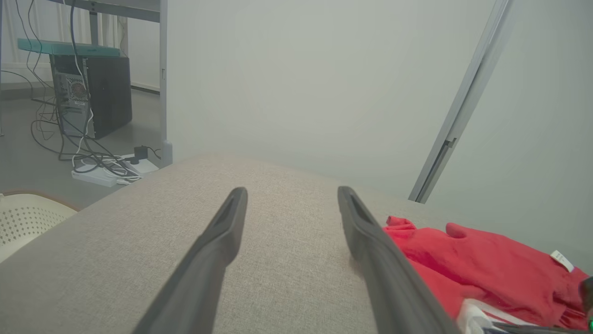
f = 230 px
(1) Can you tell me whether point column 432, row 316 or point column 526, row 232 is closer to the camera?
Options: point column 526, row 232 | point column 432, row 316
Solution: point column 432, row 316
(2) Depth to point column 272, row 154, please.
Options: 0.823 m | 0.378 m
Solution: 0.823 m
(3) 0.3 m — is point column 482, row 137 closer than that to the camera?
Options: Yes | No
Solution: No
(4) Is point column 124, row 139 located more distant from the camera compared to point column 399, row 119?
Options: Yes | No
Solution: Yes
